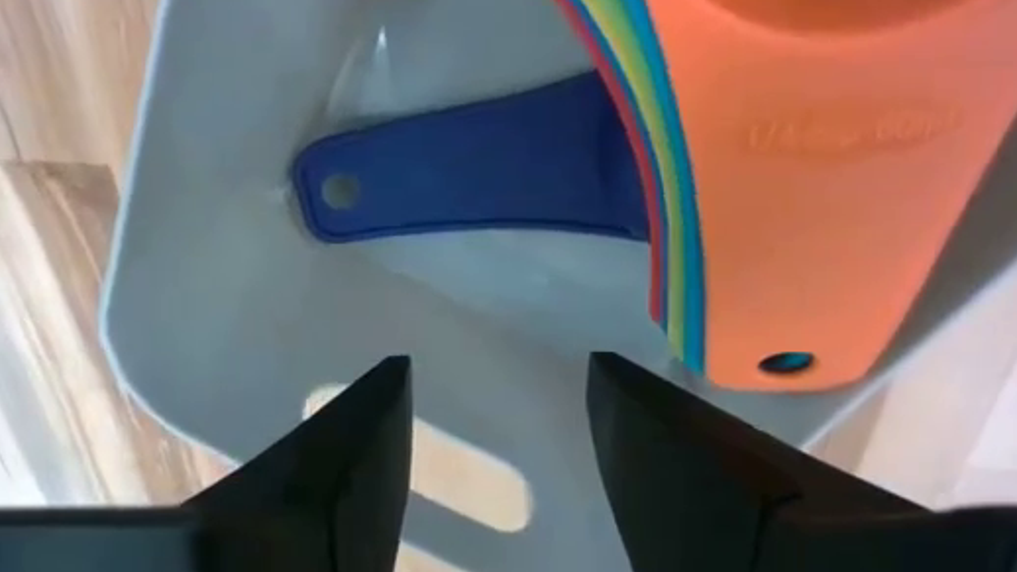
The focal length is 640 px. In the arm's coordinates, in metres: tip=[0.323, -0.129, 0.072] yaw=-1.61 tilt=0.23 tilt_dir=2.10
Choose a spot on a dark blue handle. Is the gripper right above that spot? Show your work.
Dark blue handle: at (517, 160)
Where the gripper would land: (526, 225)
Error right in the picture ≈ -0.003 m
Error up in the picture ≈ 0.018 m
Picture right, in the arm's axes = (cos(yaw), sin(yaw)) = (cos(-1.61), sin(-1.61)) = (-0.039, -0.999)
Picture up, in the arm's axes = (-sin(yaw), cos(yaw)) = (0.999, -0.039)
Move = error right × picture right + error up × picture up = -0.003 × (-0.039, -0.999) + 0.018 × (0.999, -0.039) = (0.018, 0.002) m
New position = tip + move = (0.323, -0.129) + (0.018, 0.002) = (0.341, -0.127) m
Length of the move = √(0.018² + 0.002²) = 0.018 m
Lined up (within 0.02 m)? 0.018 < 0.02, so yes
